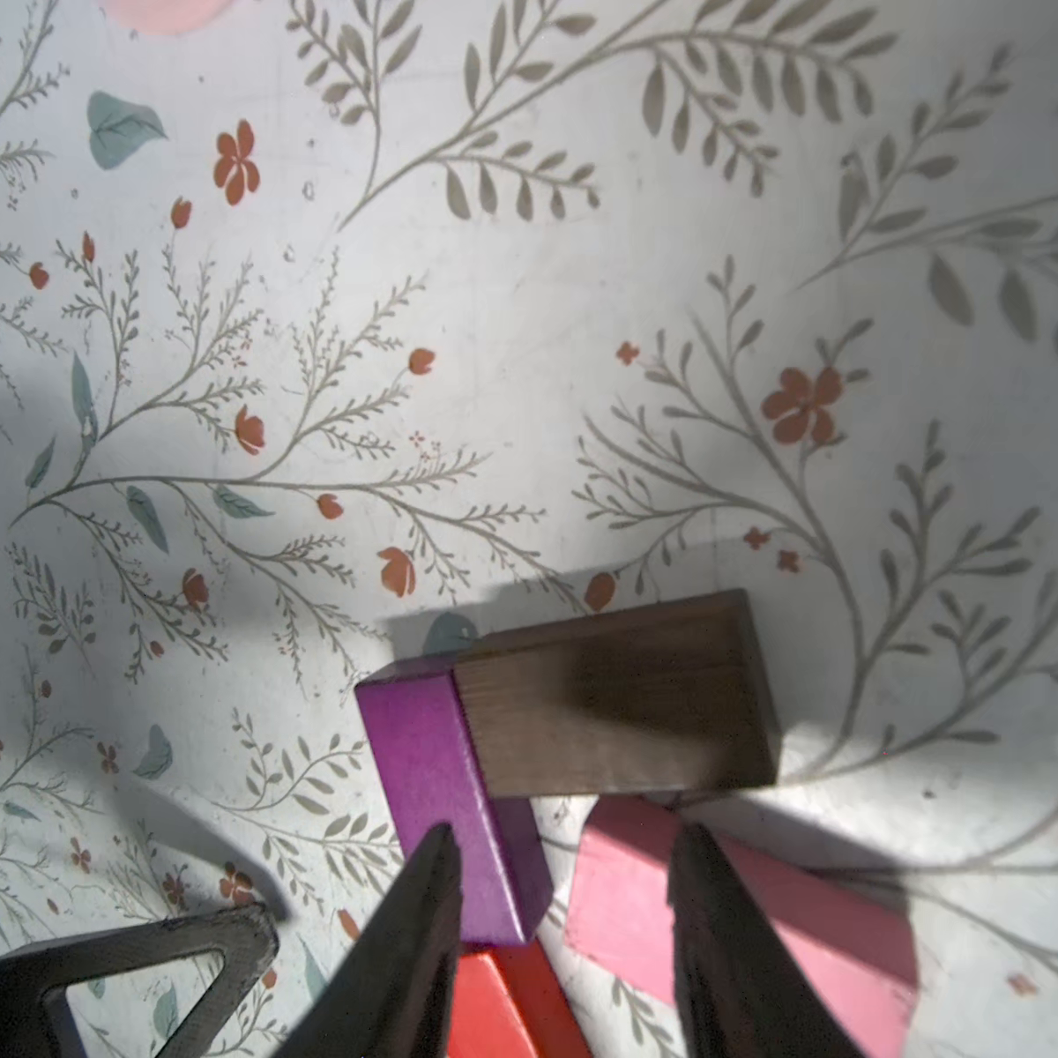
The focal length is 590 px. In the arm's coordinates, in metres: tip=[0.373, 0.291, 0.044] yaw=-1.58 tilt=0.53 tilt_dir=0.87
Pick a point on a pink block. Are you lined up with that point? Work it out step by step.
Pink block: pixel (848, 942)
Going straight down, the gripper lands at: (617, 792)
Offset right in the image ~ 0.041 m
Offset up in the image ~ -0.018 m
Image right, in the arm's axes = (cos(yaw), sin(yaw)) = (cos(-1.58), sin(-1.58)) = (-0.009, -1.000)
Image up, in the arm's axes = (-sin(yaw), cos(yaw)) = (1.000, -0.009)
Move = offset right * image right + offset up * image up = 0.041 * (-0.009, -1.000) + (-0.018) * (1.000, -0.009) = (-0.018, -0.041) m
New position = tip + move = (0.373, 0.291) + (-0.018, -0.041) = (0.355, 0.250) m
Distance to move = sqrt((-0.018)**2 + (-0.041)**2) = 0.045 m
Lined up (within 0.02 m)? 0.045 >= 0.02, so no
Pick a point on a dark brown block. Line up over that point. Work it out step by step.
Dark brown block: pixel (607, 703)
Going straight down, the gripper lands at: (617, 792)
Offset right in the image ~ -0.002 m
Offset up in the image ~ 0.017 m
Image right, in the arm's axes = (cos(yaw), sin(yaw)) = (cos(-1.58), sin(-1.58)) = (-0.009, -1.000)
Image up, in the arm's axes = (-sin(yaw), cos(yaw)) = (1.000, -0.009)
Move = offset right * image right + offset up * image up = -0.002 * (-0.009, -1.000) + 0.017 * (1.000, -0.009) = (0.017, 0.002) m
New position = tip + move = (0.373, 0.291) + (0.017, 0.002) = (0.390, 0.293) m
Distance to move = sqrt(0.017**2 + 0.002**2) = 0.017 m
Lined up before the move (within 0.02 m)? 0.017 < 0.02, so yes
